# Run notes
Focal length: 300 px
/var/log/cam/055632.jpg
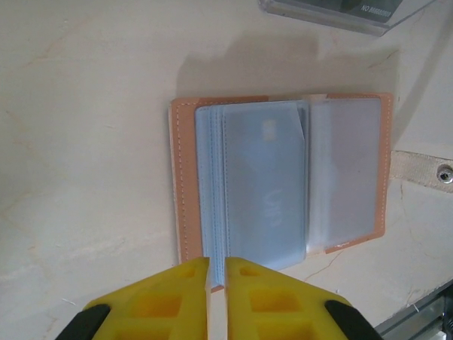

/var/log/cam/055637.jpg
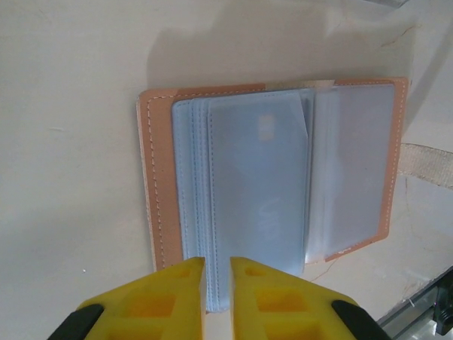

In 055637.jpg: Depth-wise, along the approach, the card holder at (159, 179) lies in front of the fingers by 3.0 cm.
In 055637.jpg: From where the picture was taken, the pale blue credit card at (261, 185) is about 12.8 cm away.
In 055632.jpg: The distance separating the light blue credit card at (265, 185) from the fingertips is 7.2 cm.
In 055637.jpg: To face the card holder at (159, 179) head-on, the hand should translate 2.2 cm to the left and 1.7 cm up.
